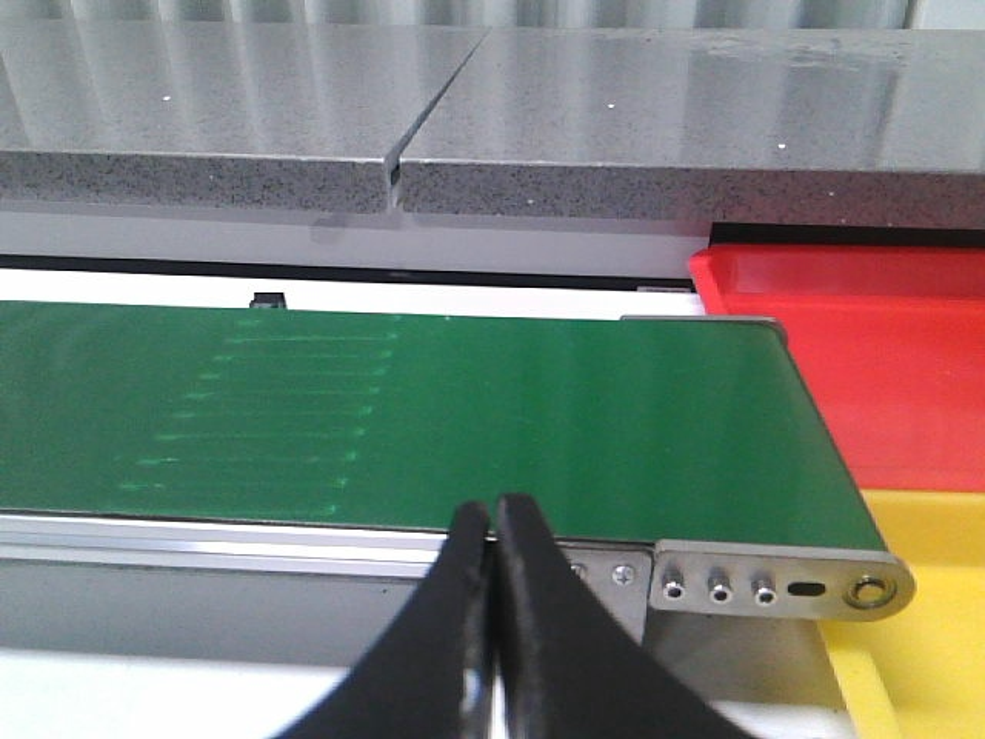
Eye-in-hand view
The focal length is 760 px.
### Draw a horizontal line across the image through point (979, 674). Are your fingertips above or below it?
Above

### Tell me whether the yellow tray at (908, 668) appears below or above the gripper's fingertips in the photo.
Below

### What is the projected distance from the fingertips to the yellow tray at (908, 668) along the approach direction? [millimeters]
About 127 millimeters

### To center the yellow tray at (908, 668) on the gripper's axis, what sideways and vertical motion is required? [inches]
Right 6.0 inches, then down 5.4 inches

